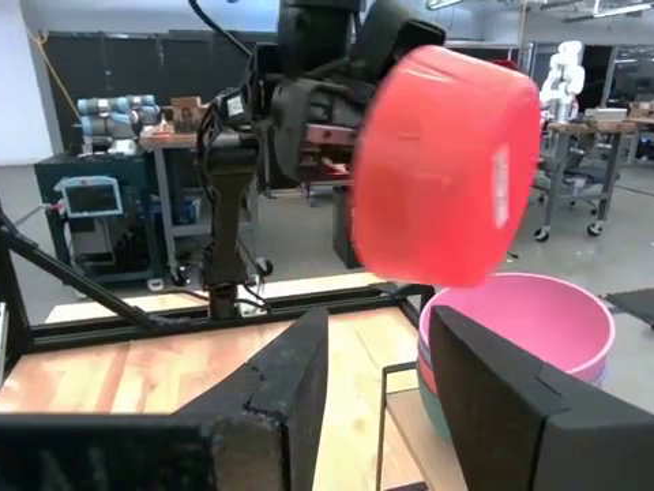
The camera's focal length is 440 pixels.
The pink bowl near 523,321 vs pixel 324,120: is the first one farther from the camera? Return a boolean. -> True
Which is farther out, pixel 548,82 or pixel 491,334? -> Pixel 548,82.
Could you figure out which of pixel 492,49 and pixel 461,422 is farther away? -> Pixel 492,49.
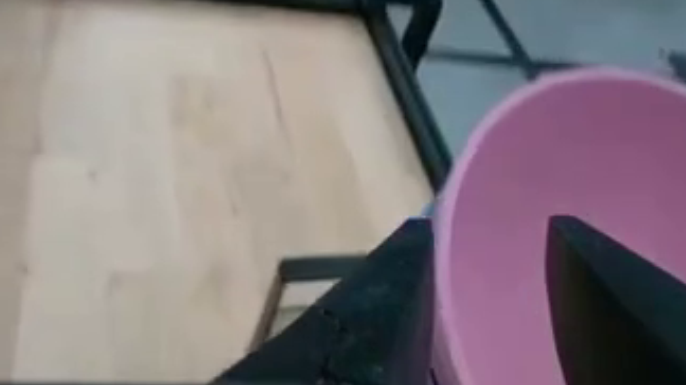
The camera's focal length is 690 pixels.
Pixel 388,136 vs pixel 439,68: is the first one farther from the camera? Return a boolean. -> False
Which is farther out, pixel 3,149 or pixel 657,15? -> Pixel 657,15.
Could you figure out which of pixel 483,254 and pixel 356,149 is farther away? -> Pixel 356,149.
